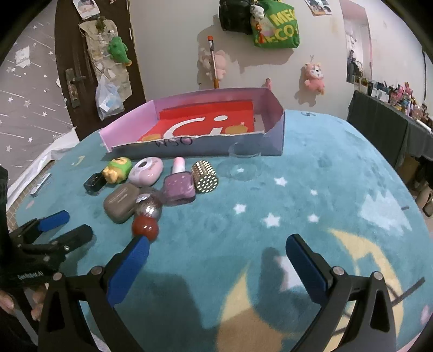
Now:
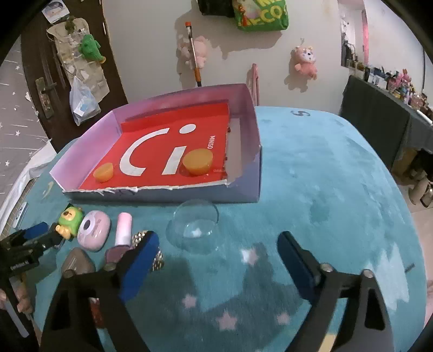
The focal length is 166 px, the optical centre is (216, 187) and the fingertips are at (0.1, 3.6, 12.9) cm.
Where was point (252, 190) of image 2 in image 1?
[278, 145]
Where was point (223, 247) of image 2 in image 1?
[261, 176]
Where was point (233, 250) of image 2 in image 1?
[269, 178]
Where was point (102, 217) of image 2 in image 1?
[158, 159]
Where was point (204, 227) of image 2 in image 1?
[245, 167]
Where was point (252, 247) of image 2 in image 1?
[282, 176]
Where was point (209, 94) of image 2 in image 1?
[237, 95]
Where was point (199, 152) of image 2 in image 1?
[237, 126]
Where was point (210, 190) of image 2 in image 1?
[252, 138]
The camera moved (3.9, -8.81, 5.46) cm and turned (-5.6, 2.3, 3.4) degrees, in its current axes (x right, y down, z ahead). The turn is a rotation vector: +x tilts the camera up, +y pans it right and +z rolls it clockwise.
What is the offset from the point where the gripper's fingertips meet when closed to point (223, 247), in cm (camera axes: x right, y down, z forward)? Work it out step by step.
Match in image 1: (261, 176)
Lens distortion: small
With the camera's turn undone = (261, 176) rotated by (5.6, -2.3, -3.4) degrees = (253, 157)
Disparity in y = 157 - 247 = -90 px
Pixels from centre = 157 - 187 = -30 px
Depth = (focal length * move down - pixels from centre * move ahead) / disparity = (166 * (-8.81) - (-30) * 5.46) / (-90) = (-1462.46 - (-163.8)) / (-90) = -1298.66 / (-90) = 14.4 cm
Right of the camera: about 0.6 cm
Down from the camera: about 5.4 cm
Offset = (right, down, depth) - fingertips = (0.6, 5.4, 14.4) - (0.1, 3.6, 12.9) = (0.5, 1.8, 1.5) cm
Would closing now pinch that exact spot? no
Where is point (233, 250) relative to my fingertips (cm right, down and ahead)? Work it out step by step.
Match in image 1: (269, 178)
Lens distortion: small
With the camera's turn undone = (269, 178) rotated by (5.6, -2.3, -3.4) degrees = (261, 159)
Disparity in y = 159 - 250 = -91 px
Pixels from centre = 159 - 187 = -28 px
Depth = (focal length * move down - pixels from centre * move ahead) / disparity = (166 * (-8.81) - (-28) * 5.46) / (-91) = (-1462.46 - (-152.88)) / (-91) = -1309.58 / (-91) = 14.4 cm
Right of the camera: about 1.6 cm
Down from the camera: about 5.7 cm
Offset = (right, down, depth) - fingertips = (1.6, 5.7, 14.4) - (0.1, 3.6, 12.9) = (1.5, 2.1, 1.5) cm
Would closing now pinch that exact spot? no
